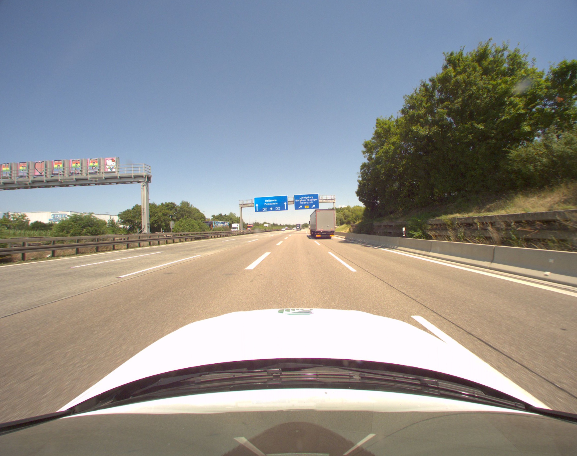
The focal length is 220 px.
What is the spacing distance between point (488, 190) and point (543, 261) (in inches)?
275

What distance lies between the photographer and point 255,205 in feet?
187

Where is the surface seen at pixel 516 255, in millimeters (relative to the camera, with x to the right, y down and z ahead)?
(7078, 908, 6817)

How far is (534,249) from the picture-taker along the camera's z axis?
6318 millimetres

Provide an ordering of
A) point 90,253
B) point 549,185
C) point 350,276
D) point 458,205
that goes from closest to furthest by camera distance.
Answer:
point 350,276 < point 549,185 < point 458,205 < point 90,253

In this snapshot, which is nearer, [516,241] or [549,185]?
[516,241]

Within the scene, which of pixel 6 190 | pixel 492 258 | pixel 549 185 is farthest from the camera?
pixel 6 190

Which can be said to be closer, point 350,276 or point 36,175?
point 350,276

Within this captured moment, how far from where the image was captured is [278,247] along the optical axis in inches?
704

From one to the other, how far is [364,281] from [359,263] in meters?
3.32

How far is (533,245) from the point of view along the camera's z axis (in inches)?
288

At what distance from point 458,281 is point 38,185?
3514 cm

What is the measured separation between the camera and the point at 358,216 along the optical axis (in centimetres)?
3825

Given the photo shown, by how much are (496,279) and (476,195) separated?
7.68m

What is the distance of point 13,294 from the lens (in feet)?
17.3

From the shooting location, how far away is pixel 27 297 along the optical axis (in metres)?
4.99

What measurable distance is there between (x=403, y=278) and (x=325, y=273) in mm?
2317

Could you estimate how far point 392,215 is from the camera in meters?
20.5

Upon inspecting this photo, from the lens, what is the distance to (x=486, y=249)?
7918 mm

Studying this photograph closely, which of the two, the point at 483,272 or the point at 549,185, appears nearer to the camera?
the point at 483,272

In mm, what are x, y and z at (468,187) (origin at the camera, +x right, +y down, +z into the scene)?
(10452, -2301, 12805)

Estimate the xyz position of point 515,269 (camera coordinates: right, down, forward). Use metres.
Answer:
(6.92, 1.32, 6.72)

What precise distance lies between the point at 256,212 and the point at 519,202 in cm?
5190
